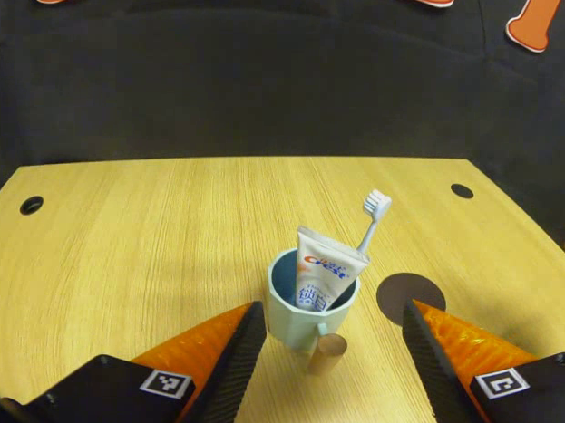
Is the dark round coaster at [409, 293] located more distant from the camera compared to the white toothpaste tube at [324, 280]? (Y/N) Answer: Y
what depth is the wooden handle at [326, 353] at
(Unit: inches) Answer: 7.3 inches
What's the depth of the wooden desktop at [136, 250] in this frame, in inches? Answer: 14.6 inches
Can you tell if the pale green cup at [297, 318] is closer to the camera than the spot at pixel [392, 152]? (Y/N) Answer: Y
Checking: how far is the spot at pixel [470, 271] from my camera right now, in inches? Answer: 14.3 inches
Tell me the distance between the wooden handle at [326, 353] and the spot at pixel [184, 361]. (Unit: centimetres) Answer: 12.7 centimetres
